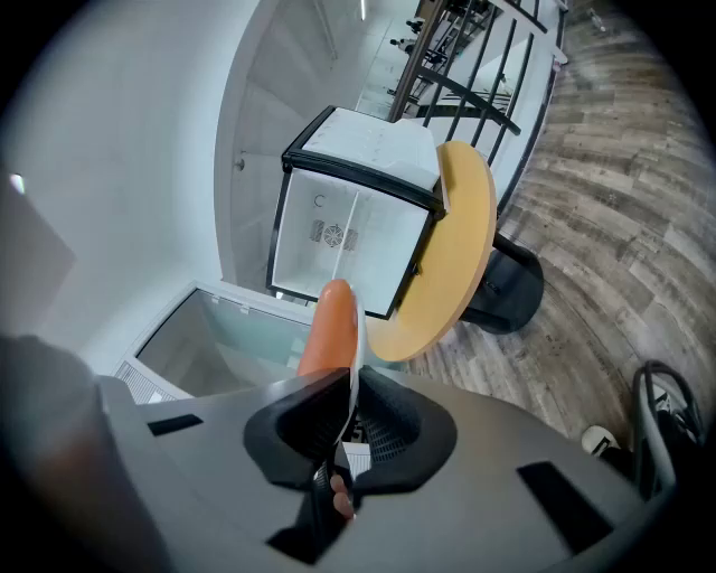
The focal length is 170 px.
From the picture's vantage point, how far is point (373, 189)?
0.446 meters

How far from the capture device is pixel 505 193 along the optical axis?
2.661 ft

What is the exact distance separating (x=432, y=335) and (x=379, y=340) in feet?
1.156

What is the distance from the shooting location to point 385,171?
1.308 feet

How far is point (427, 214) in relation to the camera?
47.3cm

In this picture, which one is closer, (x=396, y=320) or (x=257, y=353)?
(x=396, y=320)

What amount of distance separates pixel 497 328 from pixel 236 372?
3297mm

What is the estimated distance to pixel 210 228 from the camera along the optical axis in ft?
4.026

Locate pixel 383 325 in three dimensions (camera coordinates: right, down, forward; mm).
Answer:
(113, 178, 726)

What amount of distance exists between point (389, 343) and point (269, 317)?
4.472ft

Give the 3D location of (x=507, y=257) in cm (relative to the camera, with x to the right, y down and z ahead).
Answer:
(97.7, -17.3, 88.4)

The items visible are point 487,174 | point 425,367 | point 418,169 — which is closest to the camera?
point 487,174

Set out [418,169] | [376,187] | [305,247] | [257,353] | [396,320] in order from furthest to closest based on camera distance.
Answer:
[257,353]
[305,247]
[396,320]
[376,187]
[418,169]

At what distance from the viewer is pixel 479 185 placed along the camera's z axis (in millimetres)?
322

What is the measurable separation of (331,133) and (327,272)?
54.0cm

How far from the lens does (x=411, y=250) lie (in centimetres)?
52.5

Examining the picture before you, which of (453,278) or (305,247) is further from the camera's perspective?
(305,247)

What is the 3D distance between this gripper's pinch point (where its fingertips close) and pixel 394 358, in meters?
0.500

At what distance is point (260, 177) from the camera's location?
2.294 m

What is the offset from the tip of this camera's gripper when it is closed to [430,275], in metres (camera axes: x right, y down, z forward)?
(0.219, -0.078, 0.364)

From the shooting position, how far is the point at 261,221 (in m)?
2.580

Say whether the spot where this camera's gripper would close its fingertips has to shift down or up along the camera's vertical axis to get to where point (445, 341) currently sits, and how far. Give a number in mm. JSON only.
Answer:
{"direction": "down", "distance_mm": 418}

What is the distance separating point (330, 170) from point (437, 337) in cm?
51.2

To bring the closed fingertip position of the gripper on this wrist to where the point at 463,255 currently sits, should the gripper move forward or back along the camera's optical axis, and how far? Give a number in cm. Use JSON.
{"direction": "forward", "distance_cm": 24.4}

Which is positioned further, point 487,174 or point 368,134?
point 368,134

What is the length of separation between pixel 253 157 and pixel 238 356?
306.4 centimetres

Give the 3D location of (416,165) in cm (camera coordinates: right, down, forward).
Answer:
(15.7, -31.6, 38.0)
